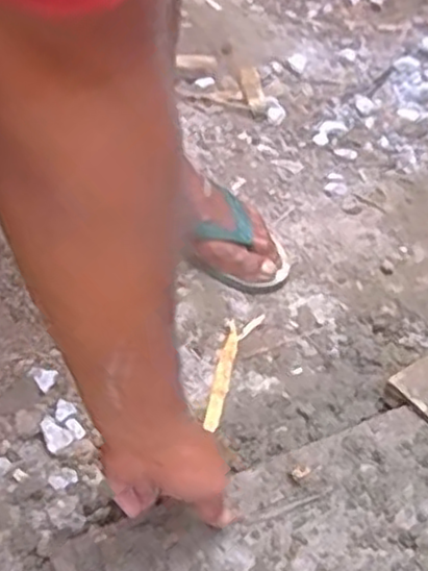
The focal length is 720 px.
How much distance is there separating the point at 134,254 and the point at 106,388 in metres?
0.104

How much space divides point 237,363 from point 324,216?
29.7 centimetres

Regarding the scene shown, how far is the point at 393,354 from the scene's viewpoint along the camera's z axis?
2.592 feet

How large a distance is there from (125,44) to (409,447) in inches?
18.42

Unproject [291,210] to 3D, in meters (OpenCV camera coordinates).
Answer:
(0.096, -0.089, 0.962)

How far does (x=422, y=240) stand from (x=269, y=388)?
1.044 feet

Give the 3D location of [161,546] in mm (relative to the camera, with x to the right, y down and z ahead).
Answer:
(-41, 207, 548)

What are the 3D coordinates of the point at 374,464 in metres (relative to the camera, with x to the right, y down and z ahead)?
(0.140, 0.158, 0.630)

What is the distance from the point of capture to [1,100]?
0.993 feet

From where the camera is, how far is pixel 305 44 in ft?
4.123

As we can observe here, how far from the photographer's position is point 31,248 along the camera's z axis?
1.176 feet

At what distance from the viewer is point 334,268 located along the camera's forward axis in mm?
879

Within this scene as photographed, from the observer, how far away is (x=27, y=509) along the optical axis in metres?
0.584

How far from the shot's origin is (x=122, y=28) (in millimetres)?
292

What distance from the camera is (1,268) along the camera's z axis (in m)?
0.765

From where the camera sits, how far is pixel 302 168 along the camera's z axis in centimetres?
103.1
